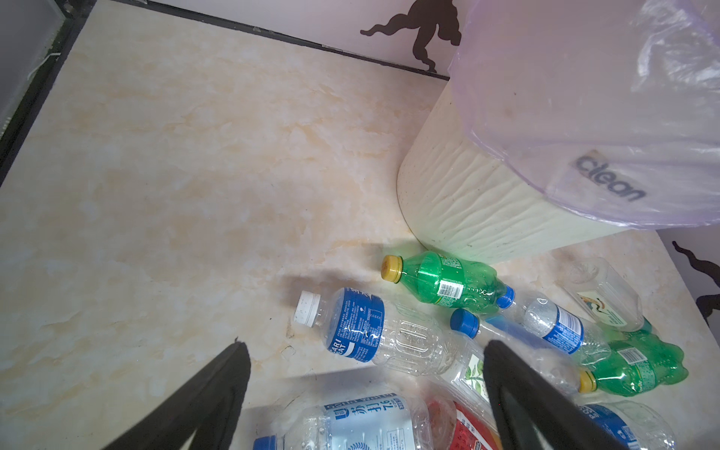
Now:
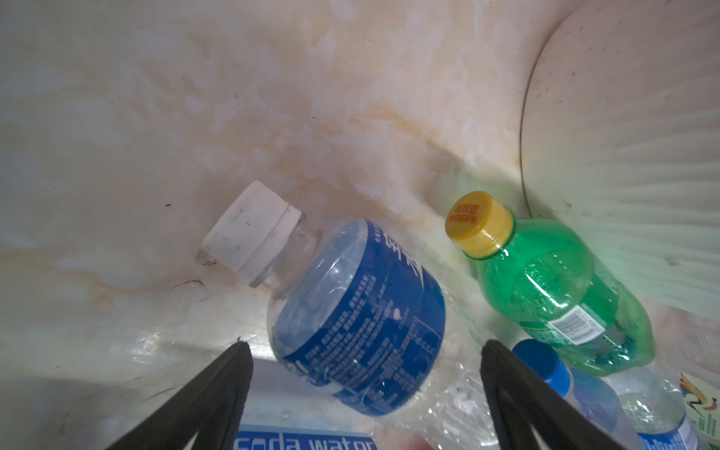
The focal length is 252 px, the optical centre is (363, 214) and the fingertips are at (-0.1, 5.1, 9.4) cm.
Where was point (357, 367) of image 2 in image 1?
[354, 332]
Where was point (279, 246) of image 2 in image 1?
[316, 310]
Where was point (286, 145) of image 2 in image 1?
[305, 275]
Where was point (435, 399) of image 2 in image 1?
[389, 337]
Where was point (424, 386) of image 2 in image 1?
[383, 332]
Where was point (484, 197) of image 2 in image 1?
[387, 257]
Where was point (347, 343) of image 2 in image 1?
[348, 324]
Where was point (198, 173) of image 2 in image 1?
[277, 301]
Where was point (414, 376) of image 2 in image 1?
[377, 328]
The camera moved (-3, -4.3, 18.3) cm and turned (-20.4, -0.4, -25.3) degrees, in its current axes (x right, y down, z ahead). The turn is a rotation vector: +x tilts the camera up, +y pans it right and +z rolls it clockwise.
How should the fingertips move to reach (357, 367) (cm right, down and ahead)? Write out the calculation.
Match in image 1: (354, 332)
Lens distortion: small, but non-square pixels can throw off triangulation
Depth: about 8.3 cm
Right of the camera: about -0.2 cm
Down from the camera: about 4.7 cm
Offset = (right, down, depth) - fingertips = (-0.2, 4.7, 8.3) - (-0.1, 5.1, 9.4) = (-0.1, -0.4, -1.1) cm
Between the fingers? yes
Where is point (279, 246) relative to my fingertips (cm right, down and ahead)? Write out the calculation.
Match in image 1: (316, 310)
Lens distortion: small, but non-square pixels can throw off triangulation
Depth: about 8.7 cm
Right of the camera = (x - centre x) * depth / focal length = (279 - 363) * 8.7 / 252 = -2.9 cm
Down from the camera = (y - centre y) * depth / focal length = (246 - 214) * 8.7 / 252 = 1.1 cm
Offset = (right, down, depth) - fingertips = (-2.9, 1.1, 8.7) - (-0.1, 5.1, 9.4) = (-2.8, -4.0, -0.7) cm
Between the fingers? no
